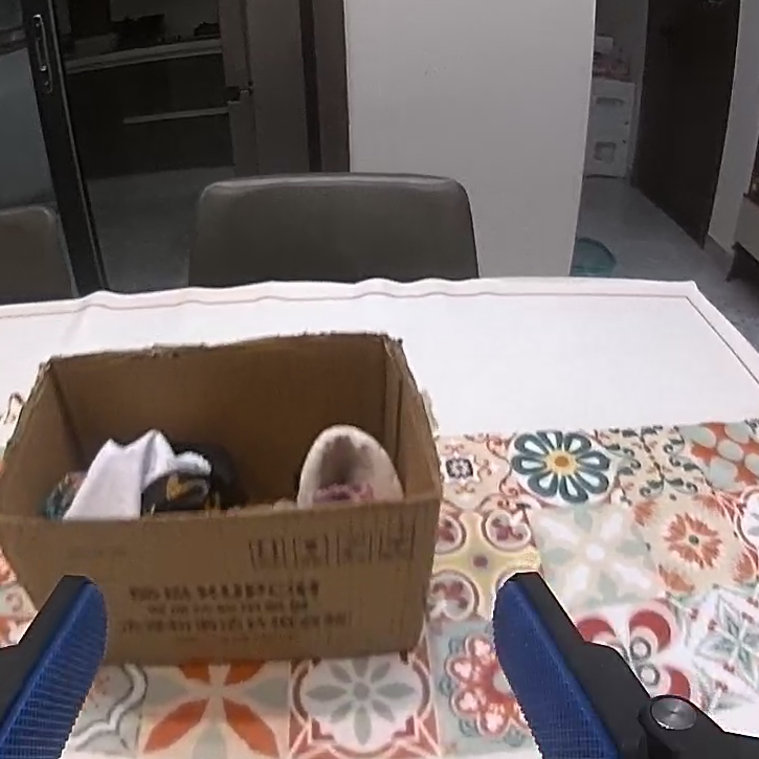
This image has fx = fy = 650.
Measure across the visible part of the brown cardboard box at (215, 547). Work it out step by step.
Real size ~ 20.2 cm
Opposite edges: (205, 347), (222, 661)
Size in the image = sqrt((222 - 205)**2 + (661 - 347)**2) = 314 px
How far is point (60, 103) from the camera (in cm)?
149.1
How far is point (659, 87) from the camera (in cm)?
280.8
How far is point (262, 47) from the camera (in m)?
1.51
